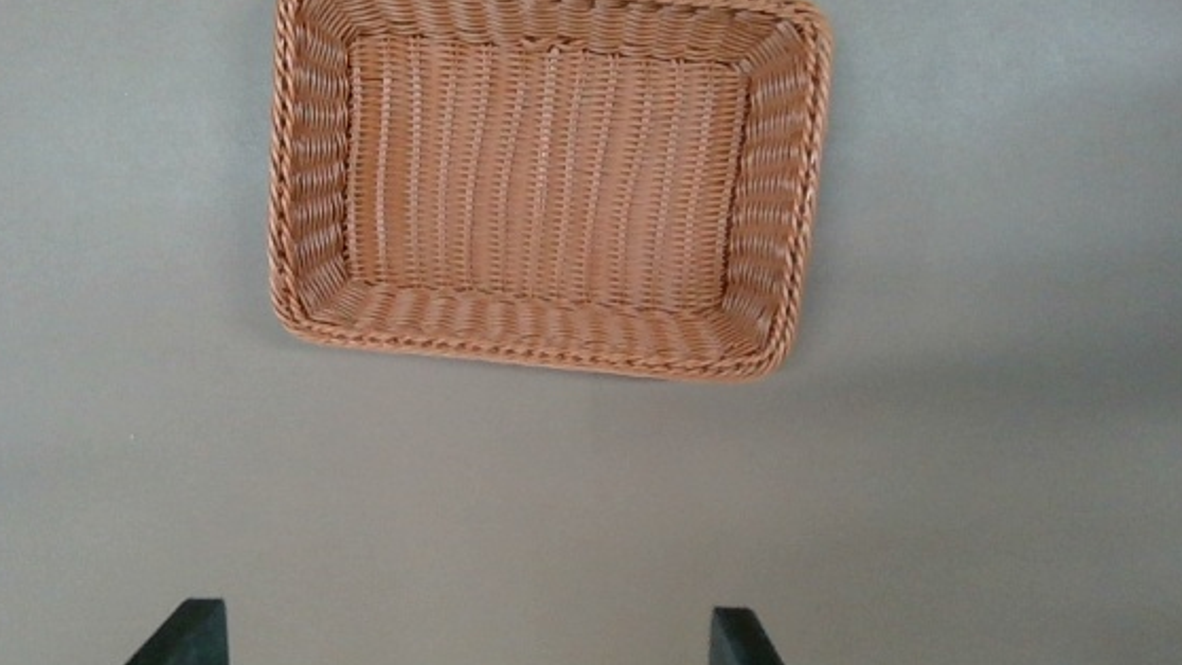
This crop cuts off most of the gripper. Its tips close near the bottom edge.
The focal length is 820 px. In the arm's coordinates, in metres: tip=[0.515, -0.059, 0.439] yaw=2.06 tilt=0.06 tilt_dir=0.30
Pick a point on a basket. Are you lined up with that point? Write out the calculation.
Basket: at (536, 164)
Spot straight below the gripper: (510, 365)
Offset right in the image ≈ 0.018 m
Offset up in the image ≈ 0.121 m
Image right, in the arm's axes = (cos(yaw), sin(yaw)) = (cos(2.06), sin(2.06)) = (-0.470, 0.883)
Image up, in the arm's axes = (-sin(yaw), cos(yaw)) = (-0.883, -0.470)
Move = offset right × image right + offset up × image up = 0.018 × (-0.470, 0.883) + 0.121 × (-0.883, -0.470) = (-0.115, -0.041) m
Goal = tip + move = (0.515, -0.059) + (-0.115, -0.041) = (0.400, -0.100) m
Length of the move = √((-0.115)² + (-0.041)²) = 0.122 m
Lined up (within 0.02 m)? 0.122 ≥ 0.02, so no
